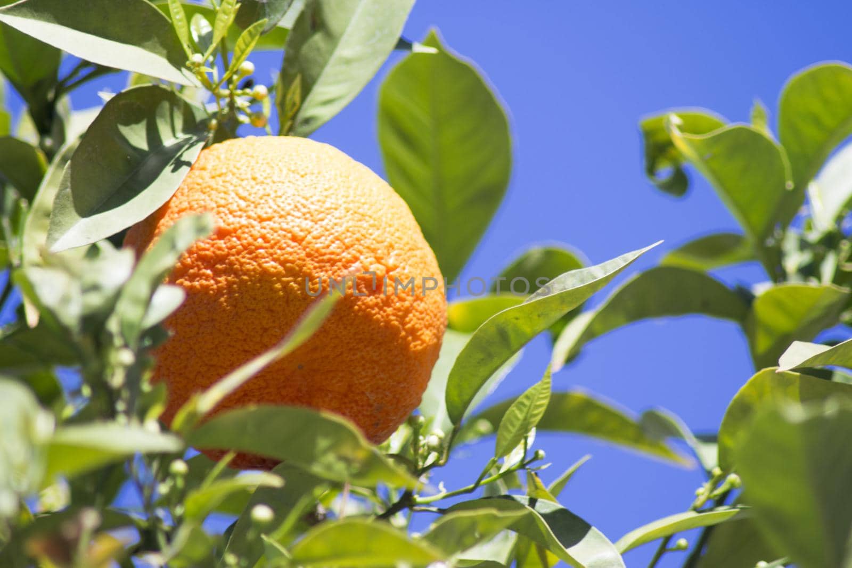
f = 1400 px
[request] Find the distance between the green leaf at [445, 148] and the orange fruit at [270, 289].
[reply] approximately 13.0 cm
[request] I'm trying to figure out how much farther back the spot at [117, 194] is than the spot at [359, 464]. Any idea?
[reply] approximately 5.4 cm
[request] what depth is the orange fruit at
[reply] approximately 30.9 cm
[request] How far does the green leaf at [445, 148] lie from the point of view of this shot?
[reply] approximately 42.5 cm
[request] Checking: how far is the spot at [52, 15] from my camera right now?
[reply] approximately 32.6 cm
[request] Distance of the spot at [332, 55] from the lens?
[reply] approximately 36.3 cm
